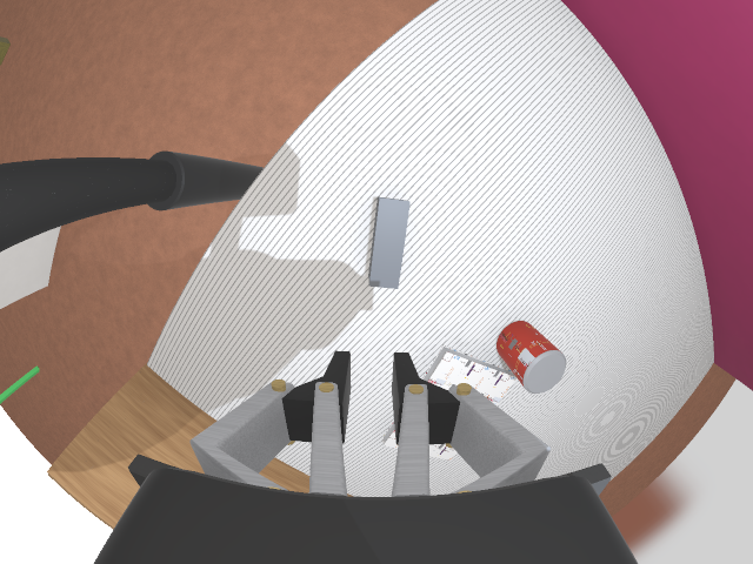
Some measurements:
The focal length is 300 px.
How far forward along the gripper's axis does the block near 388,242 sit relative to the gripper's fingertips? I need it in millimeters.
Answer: 259 mm.
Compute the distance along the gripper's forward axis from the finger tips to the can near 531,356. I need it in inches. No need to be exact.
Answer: 9 in.
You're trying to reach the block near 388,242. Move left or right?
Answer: Right.
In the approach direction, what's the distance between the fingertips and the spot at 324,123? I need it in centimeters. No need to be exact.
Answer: 30 cm.
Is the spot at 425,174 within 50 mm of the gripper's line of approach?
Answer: No.
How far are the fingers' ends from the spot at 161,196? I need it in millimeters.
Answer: 393 mm.
